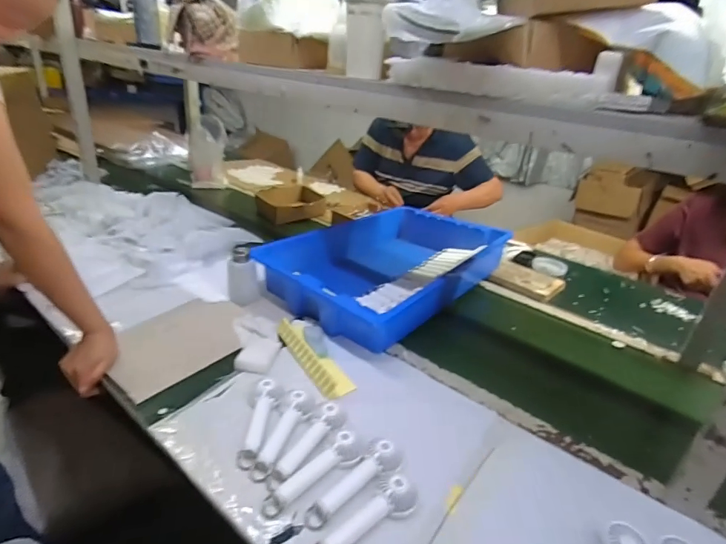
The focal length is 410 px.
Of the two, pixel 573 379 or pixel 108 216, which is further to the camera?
pixel 108 216

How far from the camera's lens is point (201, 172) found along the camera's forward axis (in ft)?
5.88

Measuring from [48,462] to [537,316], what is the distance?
133.0 cm

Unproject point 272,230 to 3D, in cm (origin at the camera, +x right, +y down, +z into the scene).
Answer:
(-33.4, -15.5, 155.0)

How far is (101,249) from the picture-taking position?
1.13 meters

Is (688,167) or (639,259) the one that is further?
(639,259)

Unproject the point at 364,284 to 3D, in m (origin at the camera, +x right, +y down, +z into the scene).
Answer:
(0.005, 0.035, 1.077)

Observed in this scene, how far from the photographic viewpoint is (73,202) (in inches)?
49.61

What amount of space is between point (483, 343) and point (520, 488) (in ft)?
1.50

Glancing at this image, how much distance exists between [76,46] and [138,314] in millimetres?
1098

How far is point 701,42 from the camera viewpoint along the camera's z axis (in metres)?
0.51

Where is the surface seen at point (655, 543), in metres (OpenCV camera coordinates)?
(0.359, 0.334, 0.493)

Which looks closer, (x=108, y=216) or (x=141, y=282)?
(x=141, y=282)

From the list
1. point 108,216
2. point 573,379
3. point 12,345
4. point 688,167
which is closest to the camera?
point 688,167

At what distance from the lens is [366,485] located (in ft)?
1.84

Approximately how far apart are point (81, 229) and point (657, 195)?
104.55 inches

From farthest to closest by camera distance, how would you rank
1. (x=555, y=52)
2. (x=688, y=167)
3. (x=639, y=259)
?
(x=639, y=259), (x=555, y=52), (x=688, y=167)

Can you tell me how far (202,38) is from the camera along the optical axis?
1.09 metres

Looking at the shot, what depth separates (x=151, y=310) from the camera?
0.99m

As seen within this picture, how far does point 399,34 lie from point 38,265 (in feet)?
2.22

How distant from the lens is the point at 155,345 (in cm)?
93.4

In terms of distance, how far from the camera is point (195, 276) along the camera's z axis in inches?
40.96

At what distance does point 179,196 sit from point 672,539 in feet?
4.17
